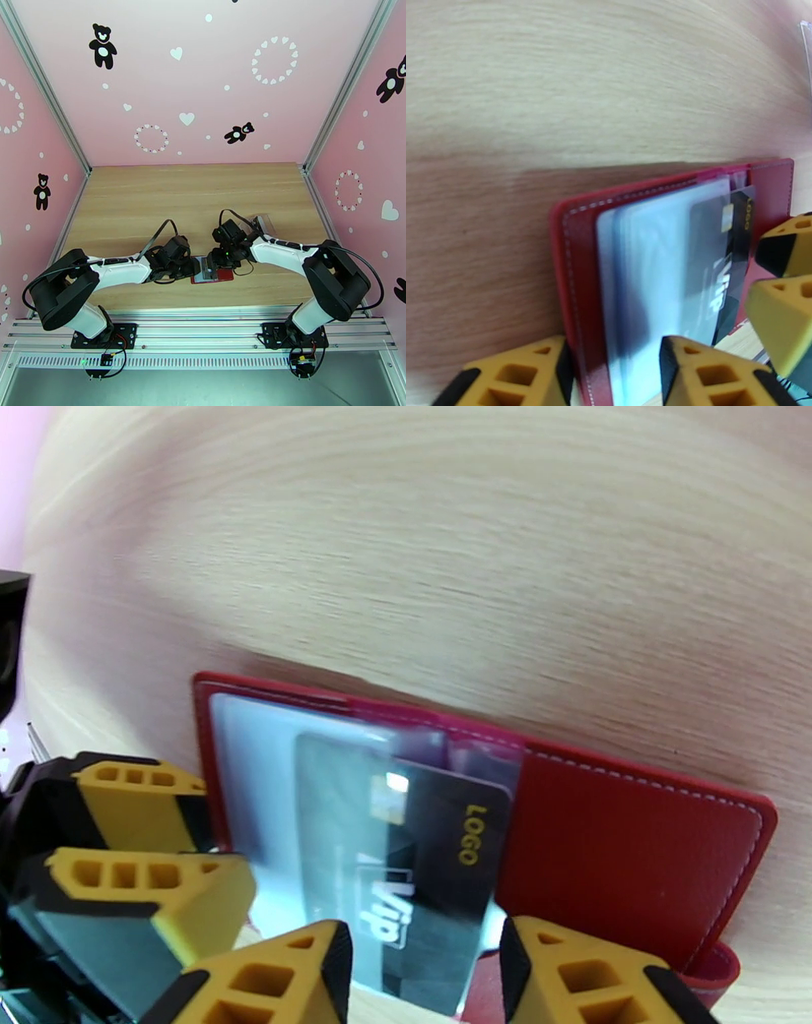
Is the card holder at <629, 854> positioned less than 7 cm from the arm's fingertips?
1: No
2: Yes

2

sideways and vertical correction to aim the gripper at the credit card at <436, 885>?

Right: 0.1 cm, up: 0.7 cm.

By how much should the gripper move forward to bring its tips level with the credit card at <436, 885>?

1.1 cm.

